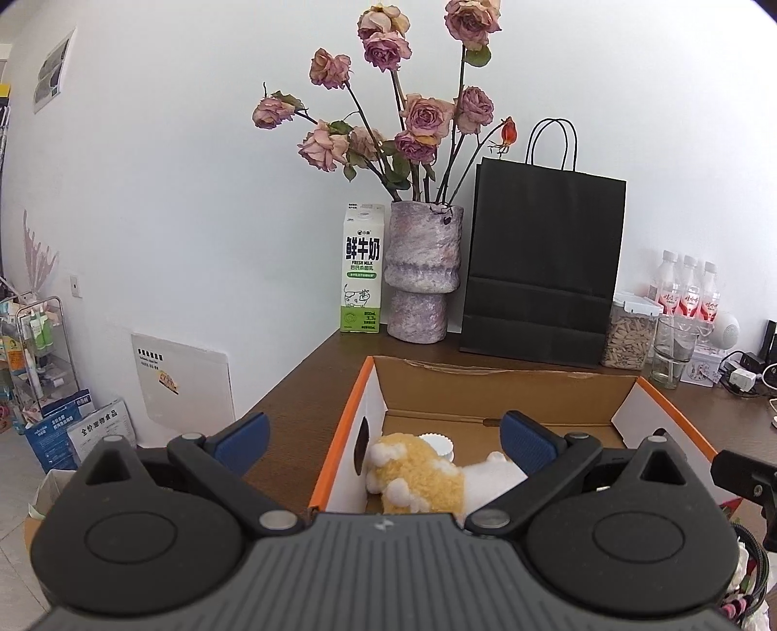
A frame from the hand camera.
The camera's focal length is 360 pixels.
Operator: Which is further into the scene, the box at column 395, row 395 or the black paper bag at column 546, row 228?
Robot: The black paper bag.
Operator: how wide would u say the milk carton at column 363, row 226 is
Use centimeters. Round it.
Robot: 7 cm.
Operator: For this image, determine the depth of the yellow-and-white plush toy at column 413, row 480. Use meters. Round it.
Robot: 0.23 m.
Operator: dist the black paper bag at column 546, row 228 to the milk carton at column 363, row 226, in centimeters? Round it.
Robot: 31 cm.
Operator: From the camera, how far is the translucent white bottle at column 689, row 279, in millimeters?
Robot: 544 mm.
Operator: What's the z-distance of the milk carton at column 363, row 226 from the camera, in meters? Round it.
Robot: 0.62 m.
